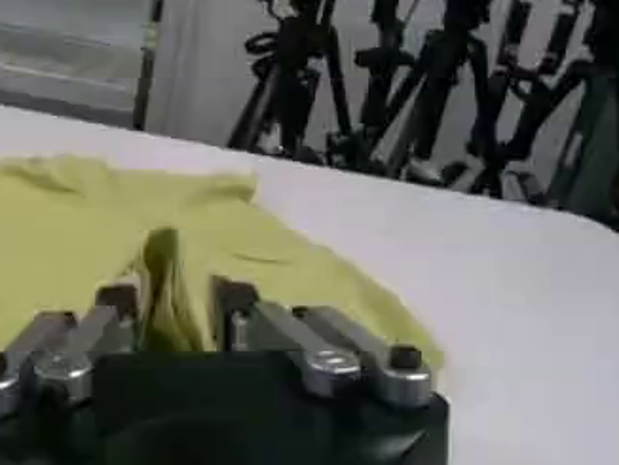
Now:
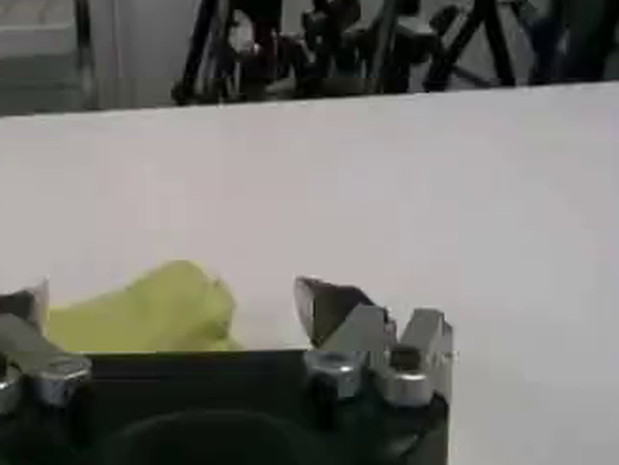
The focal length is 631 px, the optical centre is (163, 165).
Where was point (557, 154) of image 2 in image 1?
[461, 230]
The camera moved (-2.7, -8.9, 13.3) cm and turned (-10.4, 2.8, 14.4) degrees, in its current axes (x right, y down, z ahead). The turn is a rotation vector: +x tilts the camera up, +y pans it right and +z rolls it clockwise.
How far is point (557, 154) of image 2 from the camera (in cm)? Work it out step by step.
In image 1: (461, 230)
Lens distortion: small
Without the rotation = (461, 230) rotated by (10.4, -2.8, -14.4) degrees = (419, 45)
Shift in x = 419 - 557 = -138 px
Pixels from centre = 419 - 163 = 256 px
Depth = (focal length · move right - pixels from centre · move ahead) / shift = (631 · (-2.7) - 256 · 13.3) / (-138) = (-1703.7 - 3404.8) / (-138) = -5108.5 / (-138) = 37.0 cm
